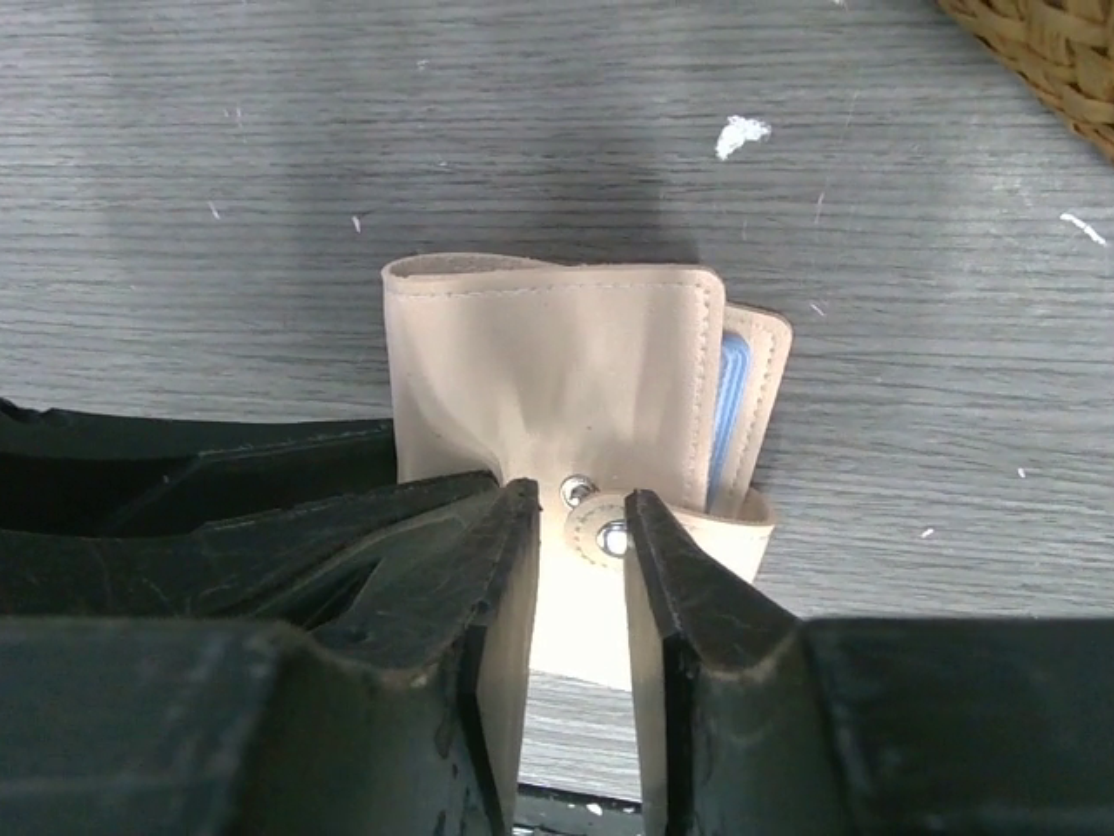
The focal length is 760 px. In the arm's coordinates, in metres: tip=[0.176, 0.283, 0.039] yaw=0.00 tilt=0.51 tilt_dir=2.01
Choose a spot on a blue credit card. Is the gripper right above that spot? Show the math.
Blue credit card: pixel (735, 347)
Where the gripper would land: (589, 484)
Gap right in the picture ≈ 0.027 m
Gap up in the picture ≈ 0.028 m
Picture right, in the arm's axes = (cos(yaw), sin(yaw)) = (cos(0.00), sin(0.00)) = (1.000, 0.000)
Picture up, in the arm's axes = (-sin(yaw), cos(yaw)) = (0.000, 1.000)
Move = gap right × picture right + gap up × picture up = 0.027 × (1.000, 0.000) + 0.028 × (0.000, 1.000) = (0.027, 0.028) m
Target = tip + move = (0.176, 0.283) + (0.027, 0.028) = (0.203, 0.311) m
Distance to move = √(0.027² + 0.028²) = 0.039 m
Lined up (within 0.02 m)? 0.039 ≥ 0.02, so no
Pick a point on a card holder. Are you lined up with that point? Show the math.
Card holder: pixel (556, 361)
Where the gripper would land: (589, 484)
Gap right in the picture ≈ -0.007 m
Gap up in the picture ≈ 0.027 m
Picture right, in the arm's axes = (cos(yaw), sin(yaw)) = (cos(0.00), sin(0.00)) = (1.000, 0.000)
Picture up, in the arm's axes = (-sin(yaw), cos(yaw)) = (0.000, 1.000)
Move = gap right × picture right + gap up × picture up = -0.007 × (1.000, 0.000) + 0.027 × (0.000, 1.000) = (-0.007, 0.027) m
Target = tip + move = (0.176, 0.283) + (-0.007, 0.027) = (0.169, 0.310) m
Distance to move = √((-0.007)² + 0.027²) = 0.028 m
Lined up (within 0.02 m)? 0.028 ≥ 0.02, so no
